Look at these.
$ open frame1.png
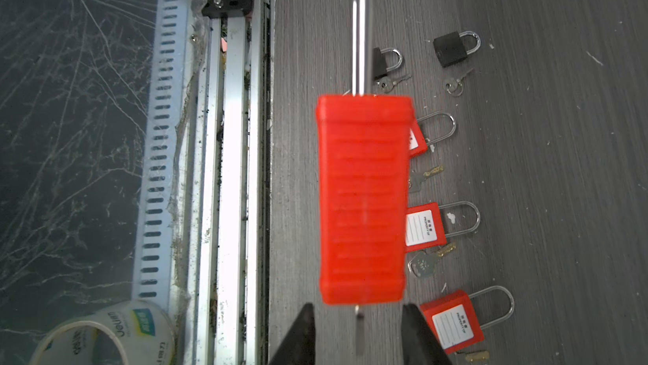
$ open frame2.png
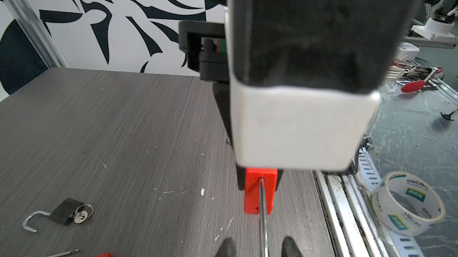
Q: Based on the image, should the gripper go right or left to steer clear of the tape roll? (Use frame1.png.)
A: right
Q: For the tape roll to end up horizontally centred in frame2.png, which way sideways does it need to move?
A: left
